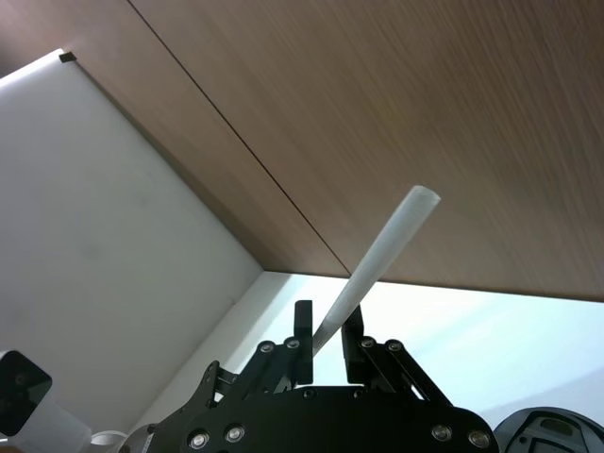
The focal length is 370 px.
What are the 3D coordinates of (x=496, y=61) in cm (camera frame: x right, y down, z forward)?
(15.1, -12.9, 28.7)

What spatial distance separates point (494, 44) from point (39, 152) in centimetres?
81.1

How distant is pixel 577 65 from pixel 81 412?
976 millimetres

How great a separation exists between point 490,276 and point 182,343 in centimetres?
71.2

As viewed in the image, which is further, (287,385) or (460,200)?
(460,200)

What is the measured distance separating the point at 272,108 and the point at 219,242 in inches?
20.62

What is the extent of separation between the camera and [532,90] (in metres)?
0.287

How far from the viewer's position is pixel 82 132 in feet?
2.544

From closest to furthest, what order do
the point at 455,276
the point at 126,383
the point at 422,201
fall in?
1. the point at 422,201
2. the point at 455,276
3. the point at 126,383

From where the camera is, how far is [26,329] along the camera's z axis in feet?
2.356

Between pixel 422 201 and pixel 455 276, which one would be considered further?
pixel 455 276

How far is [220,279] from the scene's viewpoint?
3.122ft

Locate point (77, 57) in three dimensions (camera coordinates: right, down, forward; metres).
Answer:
(-0.462, -0.348, 0.752)

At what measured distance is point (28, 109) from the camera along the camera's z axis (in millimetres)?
722

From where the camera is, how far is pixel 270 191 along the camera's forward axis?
2.217 feet

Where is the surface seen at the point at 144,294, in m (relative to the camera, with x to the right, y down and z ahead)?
(-0.363, 0.156, 0.845)

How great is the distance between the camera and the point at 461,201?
41.7 cm

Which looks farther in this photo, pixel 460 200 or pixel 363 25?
pixel 460 200

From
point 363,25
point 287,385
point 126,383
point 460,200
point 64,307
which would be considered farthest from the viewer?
point 126,383

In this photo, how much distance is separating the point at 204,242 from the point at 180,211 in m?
0.095

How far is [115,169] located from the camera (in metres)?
0.812

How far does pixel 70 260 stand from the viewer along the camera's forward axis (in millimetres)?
762

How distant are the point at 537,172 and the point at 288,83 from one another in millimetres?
284
